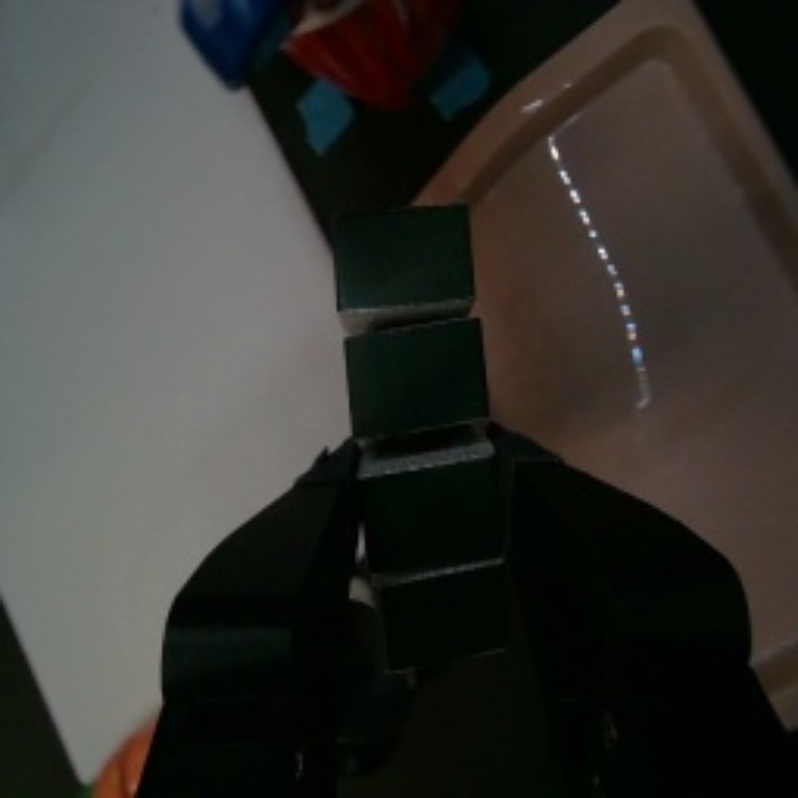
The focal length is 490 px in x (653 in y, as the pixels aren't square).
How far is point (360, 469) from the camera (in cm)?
12.0
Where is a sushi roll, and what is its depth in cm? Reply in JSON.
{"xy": [416, 375], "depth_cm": 11.9}
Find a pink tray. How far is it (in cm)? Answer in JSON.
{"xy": [640, 250], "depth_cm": 20.7}
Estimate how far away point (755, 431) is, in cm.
19.9
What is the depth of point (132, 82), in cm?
26.8
